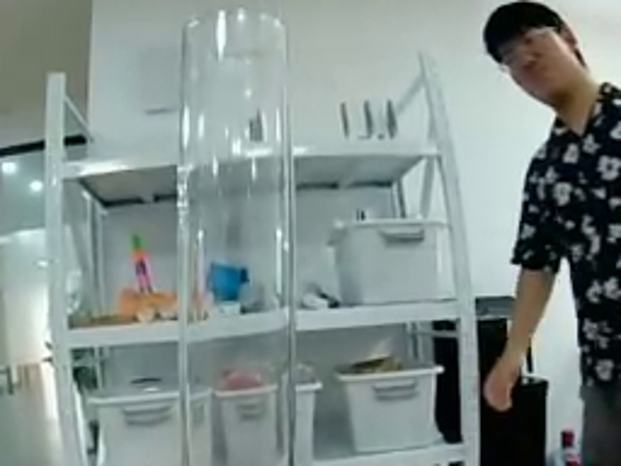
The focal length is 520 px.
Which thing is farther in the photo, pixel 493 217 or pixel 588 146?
pixel 493 217

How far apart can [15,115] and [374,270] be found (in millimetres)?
2739

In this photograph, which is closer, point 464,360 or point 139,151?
point 464,360

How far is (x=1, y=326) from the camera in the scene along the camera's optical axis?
289.6 cm

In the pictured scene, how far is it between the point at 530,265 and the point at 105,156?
1497 mm

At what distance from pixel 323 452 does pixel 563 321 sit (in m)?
1.19

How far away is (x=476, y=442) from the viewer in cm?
134.9

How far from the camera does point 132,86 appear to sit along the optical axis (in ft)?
6.21

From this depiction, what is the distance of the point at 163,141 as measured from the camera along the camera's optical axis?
6.092ft

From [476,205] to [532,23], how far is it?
1052 millimetres

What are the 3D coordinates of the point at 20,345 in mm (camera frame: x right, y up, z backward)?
(-1886, -674, -2908)

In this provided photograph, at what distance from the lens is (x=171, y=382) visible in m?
1.64

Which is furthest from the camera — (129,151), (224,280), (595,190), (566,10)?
(566,10)

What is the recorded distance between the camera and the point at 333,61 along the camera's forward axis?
1985mm

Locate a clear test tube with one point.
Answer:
(231, 258)

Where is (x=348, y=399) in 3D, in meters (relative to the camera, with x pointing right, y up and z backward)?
(0.107, -0.446, -1.338)

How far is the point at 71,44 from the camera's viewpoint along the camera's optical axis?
2504 millimetres

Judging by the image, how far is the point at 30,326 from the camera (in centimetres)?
292.8
